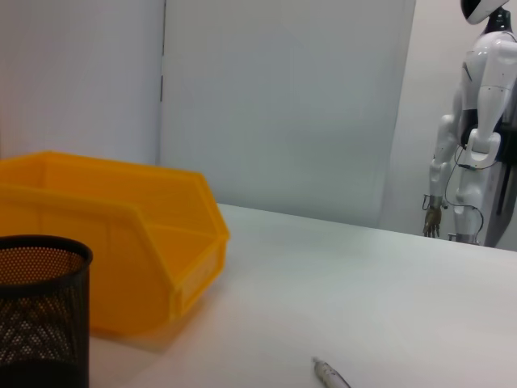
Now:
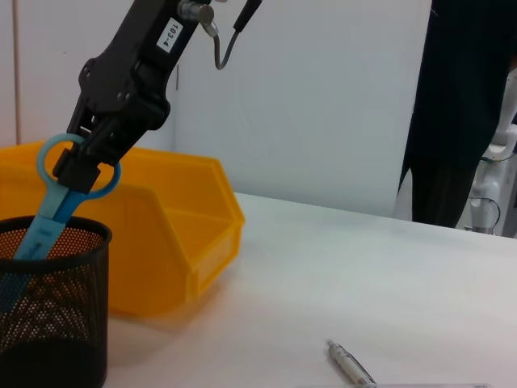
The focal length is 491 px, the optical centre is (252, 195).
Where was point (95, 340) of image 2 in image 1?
[76, 364]
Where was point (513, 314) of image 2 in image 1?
[496, 326]
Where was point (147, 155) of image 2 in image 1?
[130, 170]
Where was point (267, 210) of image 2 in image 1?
[253, 222]
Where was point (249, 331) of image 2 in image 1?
[233, 349]
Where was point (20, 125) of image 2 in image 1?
[0, 140]
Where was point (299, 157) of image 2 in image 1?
[284, 168]
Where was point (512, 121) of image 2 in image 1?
[494, 130]
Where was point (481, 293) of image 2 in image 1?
[464, 305]
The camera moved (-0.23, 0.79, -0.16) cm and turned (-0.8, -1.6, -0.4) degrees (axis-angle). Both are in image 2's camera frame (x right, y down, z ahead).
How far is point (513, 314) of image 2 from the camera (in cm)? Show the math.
Same point in image 1: (496, 326)
Lens distortion: small
Without the rotation = (496, 326) rotated by (0.8, 1.6, 0.4) degrees = (511, 322)
Shift in y = 322 − 314 = 8 px, too small to triangulate
Depth ≈ 49.2 cm
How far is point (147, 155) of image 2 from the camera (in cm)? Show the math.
Same point in image 1: (130, 170)
Lens distortion: small
Without the rotation = (130, 170) rotated by (0.8, 1.6, 0.4) degrees = (145, 163)
Shift in y = 163 − 155 = 8 px, too small to triangulate
Depth ≈ 51.4 cm
